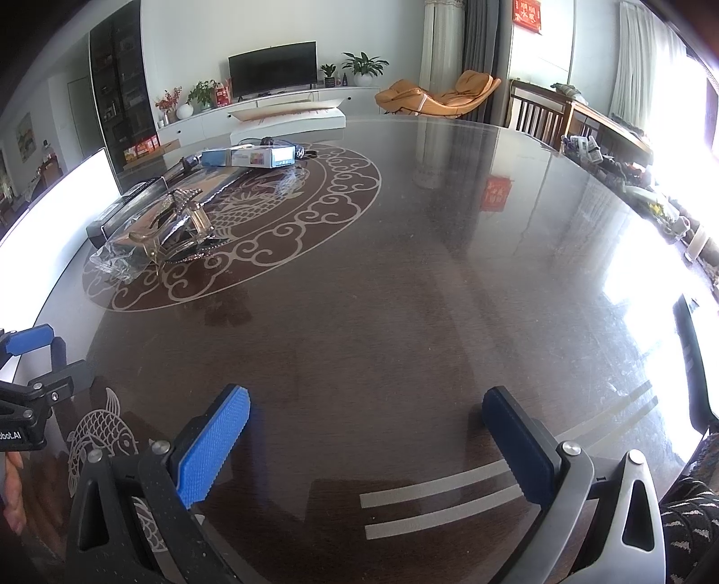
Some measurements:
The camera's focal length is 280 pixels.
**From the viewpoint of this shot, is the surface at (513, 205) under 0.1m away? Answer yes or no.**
No.

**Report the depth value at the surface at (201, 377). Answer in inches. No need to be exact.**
5in.

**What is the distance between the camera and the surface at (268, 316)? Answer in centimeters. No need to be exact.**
14cm.

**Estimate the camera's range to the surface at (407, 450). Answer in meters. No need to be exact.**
0.10m.

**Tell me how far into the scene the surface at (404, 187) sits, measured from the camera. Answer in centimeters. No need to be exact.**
24cm.

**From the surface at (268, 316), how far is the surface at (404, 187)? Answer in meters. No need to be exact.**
0.17m.

